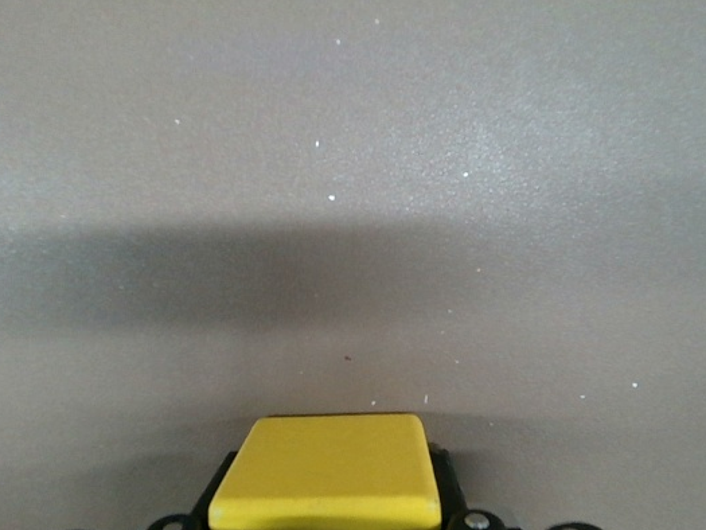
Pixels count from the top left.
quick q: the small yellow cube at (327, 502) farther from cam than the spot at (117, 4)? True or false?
False

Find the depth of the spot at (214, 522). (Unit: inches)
4.2 in

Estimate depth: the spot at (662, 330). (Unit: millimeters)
149 mm

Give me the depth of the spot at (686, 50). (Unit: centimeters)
14.3 cm

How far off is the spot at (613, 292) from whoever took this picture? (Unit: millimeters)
149 mm

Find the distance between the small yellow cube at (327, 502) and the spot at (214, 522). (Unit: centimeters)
2.4 cm

